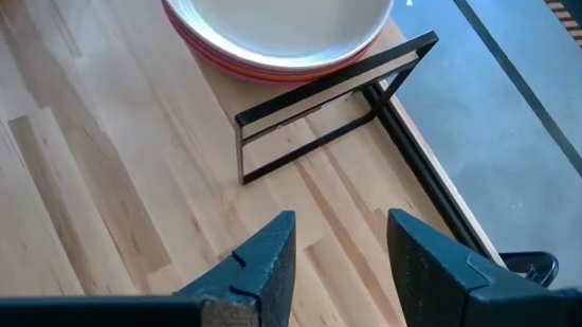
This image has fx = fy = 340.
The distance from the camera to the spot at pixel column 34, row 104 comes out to 16.4 in.
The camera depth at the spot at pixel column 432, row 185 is 17.6 in.
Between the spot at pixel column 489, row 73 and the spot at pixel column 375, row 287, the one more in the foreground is the spot at pixel column 375, row 287.
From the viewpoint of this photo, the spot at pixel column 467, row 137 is 60.1 in away.
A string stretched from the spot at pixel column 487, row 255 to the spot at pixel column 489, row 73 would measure 60.2 in.
